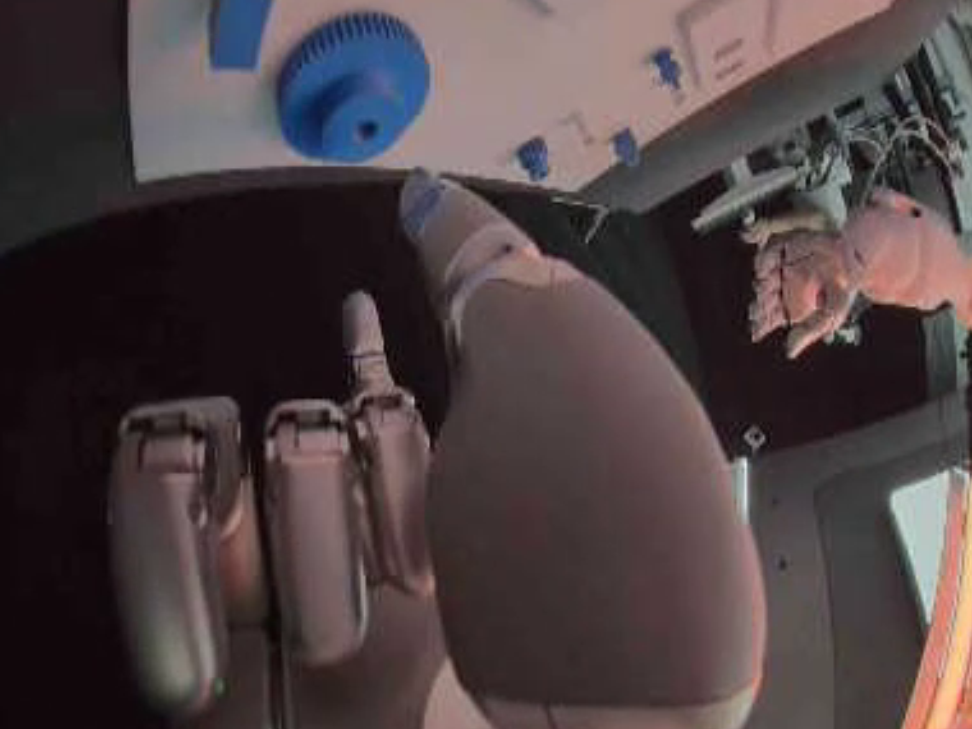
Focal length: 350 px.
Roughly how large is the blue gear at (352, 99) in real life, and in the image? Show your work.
True size ≈ 4.9 cm
Opposite edges: (352, 14), (352, 162)
Apparent size = 162 − 14 = 148 px
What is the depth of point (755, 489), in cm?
179.8
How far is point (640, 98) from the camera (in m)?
0.21
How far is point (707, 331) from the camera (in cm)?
204.3
